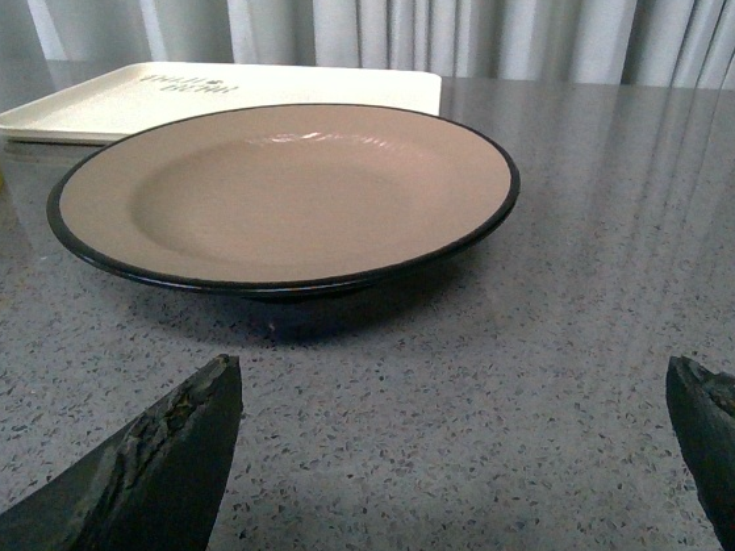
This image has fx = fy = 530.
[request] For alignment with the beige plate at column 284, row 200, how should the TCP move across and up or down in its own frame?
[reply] left 7.5 cm, then down 5.4 cm
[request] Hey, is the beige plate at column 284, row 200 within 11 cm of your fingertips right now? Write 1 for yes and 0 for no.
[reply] 0
